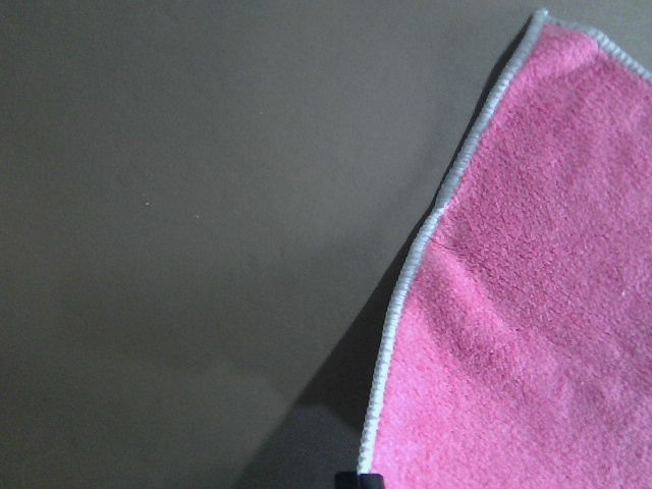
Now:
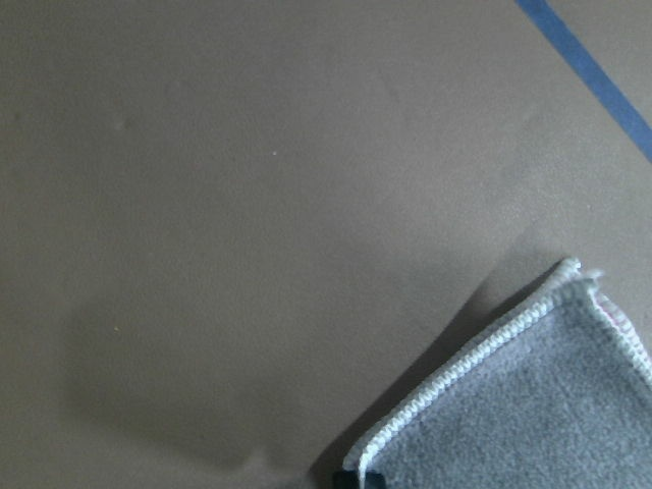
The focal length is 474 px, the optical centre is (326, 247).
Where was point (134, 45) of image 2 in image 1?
out of view
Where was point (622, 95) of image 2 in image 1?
out of view
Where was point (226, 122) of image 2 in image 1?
out of view
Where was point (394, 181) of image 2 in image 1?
out of view
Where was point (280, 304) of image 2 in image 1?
[371, 73]
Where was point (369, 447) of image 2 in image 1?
[458, 167]
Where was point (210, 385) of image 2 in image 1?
[334, 137]
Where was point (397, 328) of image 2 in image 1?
[461, 80]
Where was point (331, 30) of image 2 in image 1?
out of view
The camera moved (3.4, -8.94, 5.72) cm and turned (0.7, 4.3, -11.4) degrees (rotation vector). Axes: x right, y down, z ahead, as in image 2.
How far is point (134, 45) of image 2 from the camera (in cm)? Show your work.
Same point in image 1: out of view, so can't triangulate
Depth ≈ 14.8 cm
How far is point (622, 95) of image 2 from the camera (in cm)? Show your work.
Same point in image 1: out of view, so can't triangulate
Depth ≈ 18.5 cm
